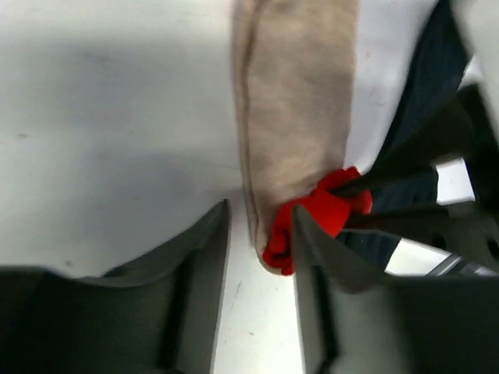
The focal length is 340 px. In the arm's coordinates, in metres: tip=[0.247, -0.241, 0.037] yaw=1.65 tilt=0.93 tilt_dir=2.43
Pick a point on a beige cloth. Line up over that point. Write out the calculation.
Beige cloth: pixel (296, 15)
Spot straight below the gripper: (223, 193)
Offset right in the image ≈ 0.040 m
Offset up in the image ≈ 0.086 m
Image right, in the arm's axes = (cos(yaw), sin(yaw)) = (cos(1.65), sin(1.65)) = (-0.079, 0.997)
Image up, in the arm's axes = (-sin(yaw), cos(yaw)) = (-0.997, -0.079)
Move = offset right · image right + offset up · image up = 0.040 · (-0.079, 0.997) + 0.086 · (-0.997, -0.079) = (-0.089, 0.033) m
Target = tip + move = (0.247, -0.241) + (-0.089, 0.033) = (0.158, -0.208) m
Length of the move = √((-0.089)² + 0.033²) = 0.095 m
Lined up before the move (within 0.02 m)? 0.095 ≥ 0.02, so no
